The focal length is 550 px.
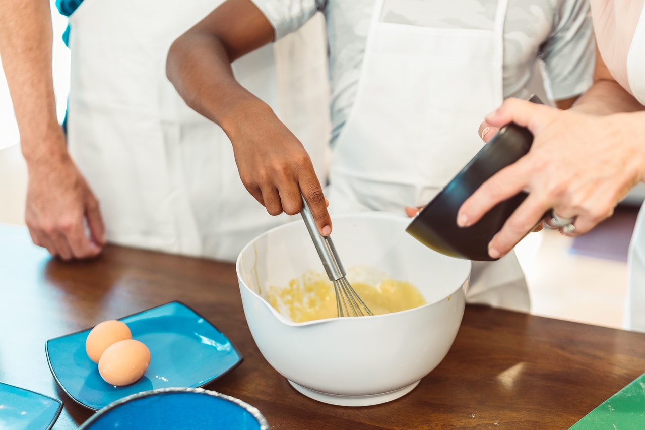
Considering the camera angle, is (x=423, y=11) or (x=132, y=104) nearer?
(x=423, y=11)

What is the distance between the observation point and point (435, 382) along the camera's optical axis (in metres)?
0.73

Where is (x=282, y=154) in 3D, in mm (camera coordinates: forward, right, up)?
(730, -52, 80)

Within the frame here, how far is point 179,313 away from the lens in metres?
0.84

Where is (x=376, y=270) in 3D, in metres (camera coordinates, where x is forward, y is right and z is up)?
(0.93, 0.09, -0.09)

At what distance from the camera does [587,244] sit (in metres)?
2.87

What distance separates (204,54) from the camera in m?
0.95

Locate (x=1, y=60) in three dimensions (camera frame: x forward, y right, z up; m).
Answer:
(1.07, -0.62, 0.30)

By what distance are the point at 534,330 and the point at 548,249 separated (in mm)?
2123

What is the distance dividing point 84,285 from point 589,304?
2.06 m

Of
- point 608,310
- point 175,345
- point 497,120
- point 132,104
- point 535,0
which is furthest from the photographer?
point 608,310

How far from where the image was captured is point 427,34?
101cm

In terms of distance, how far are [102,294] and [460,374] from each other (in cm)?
61

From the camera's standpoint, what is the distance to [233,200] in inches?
54.0

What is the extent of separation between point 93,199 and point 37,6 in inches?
15.2

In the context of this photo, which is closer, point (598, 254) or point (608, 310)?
point (608, 310)

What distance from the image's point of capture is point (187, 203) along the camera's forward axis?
1351mm

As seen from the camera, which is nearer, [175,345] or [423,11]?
[175,345]

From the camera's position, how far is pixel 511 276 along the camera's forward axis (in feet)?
3.43

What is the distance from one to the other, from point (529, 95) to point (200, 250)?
855mm

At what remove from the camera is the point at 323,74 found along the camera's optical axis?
1.41m

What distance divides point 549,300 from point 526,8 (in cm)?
168

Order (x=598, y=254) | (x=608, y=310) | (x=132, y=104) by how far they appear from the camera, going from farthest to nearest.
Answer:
(x=598, y=254) > (x=608, y=310) > (x=132, y=104)
